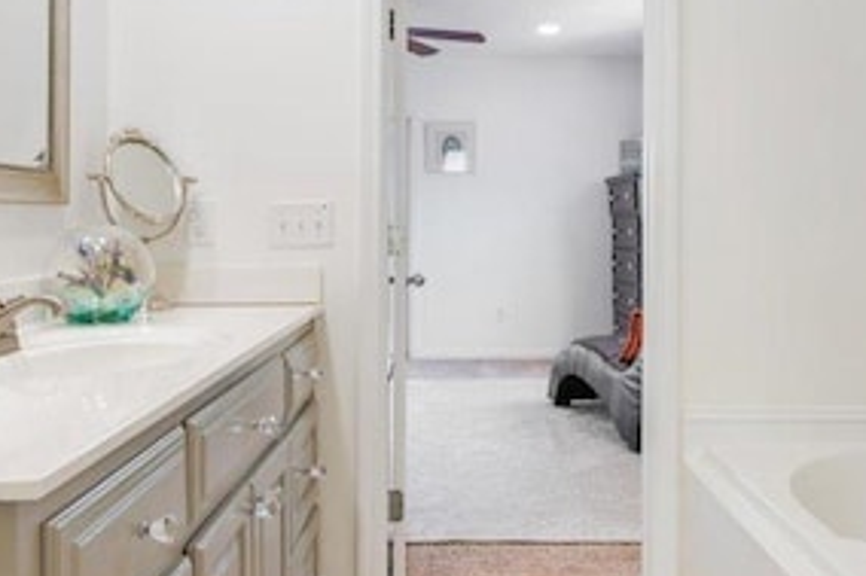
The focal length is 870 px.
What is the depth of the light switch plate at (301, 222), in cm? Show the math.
Opposite edges: (269, 225), (334, 225)
True size ≈ 16.7 cm
Size in the image = 334 - 269 = 65 px
Distance = focal length × true size / size in the image = 870 × 16.7 / 65 = 223.5 cm
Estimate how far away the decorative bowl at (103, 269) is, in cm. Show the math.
Opposite edges: (52, 277), (156, 277)
True size ≈ 22.3 cm
Size in the image = 156 - 52 = 104 px
Distance = focal length × true size / size in the image = 870 × 22.3 / 104 = 186.5 cm
